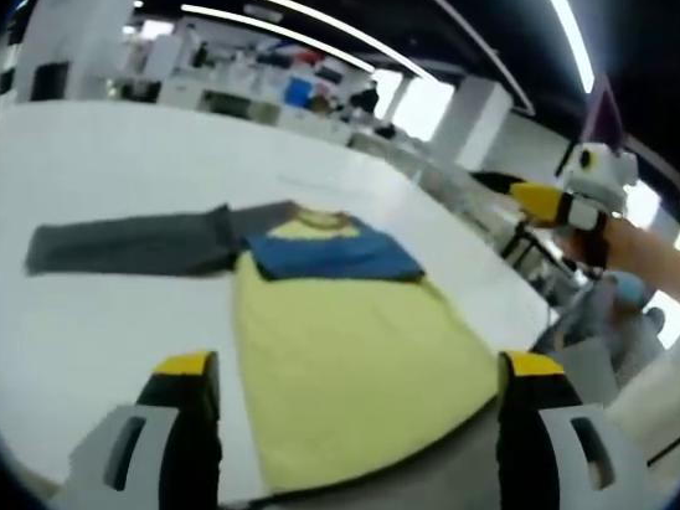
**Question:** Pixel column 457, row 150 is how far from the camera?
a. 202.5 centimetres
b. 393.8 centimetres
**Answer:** b. 393.8 centimetres

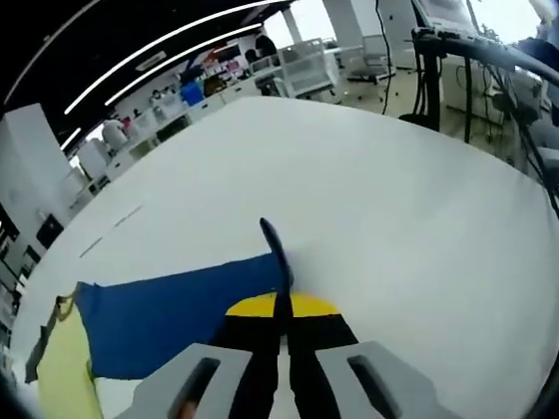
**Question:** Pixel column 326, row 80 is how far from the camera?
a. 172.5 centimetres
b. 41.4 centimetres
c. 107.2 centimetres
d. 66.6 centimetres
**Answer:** a. 172.5 centimetres

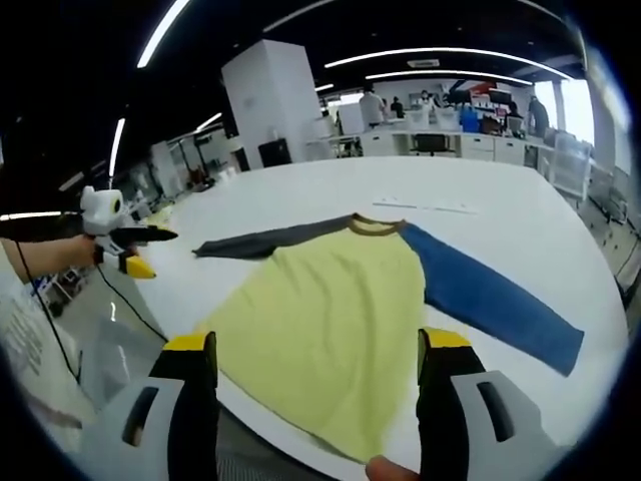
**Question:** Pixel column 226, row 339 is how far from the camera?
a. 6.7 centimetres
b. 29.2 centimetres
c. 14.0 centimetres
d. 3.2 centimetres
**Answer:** b. 29.2 centimetres

